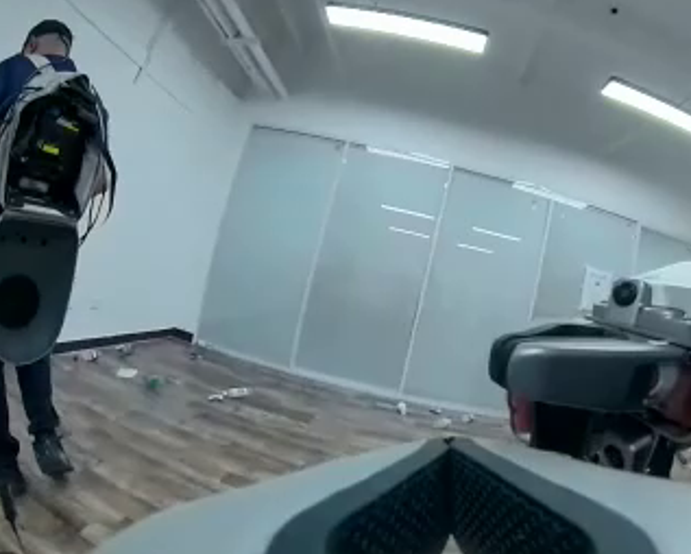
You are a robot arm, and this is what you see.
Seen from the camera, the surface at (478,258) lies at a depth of 298.4 centimeters.
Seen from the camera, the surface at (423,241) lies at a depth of 310.5 centimeters.
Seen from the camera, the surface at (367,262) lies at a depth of 319.7 centimeters.
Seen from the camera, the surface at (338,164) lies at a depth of 334.1 centimeters.
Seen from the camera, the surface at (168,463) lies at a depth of 141.7 centimeters.
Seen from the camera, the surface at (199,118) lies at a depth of 308.6 centimeters.
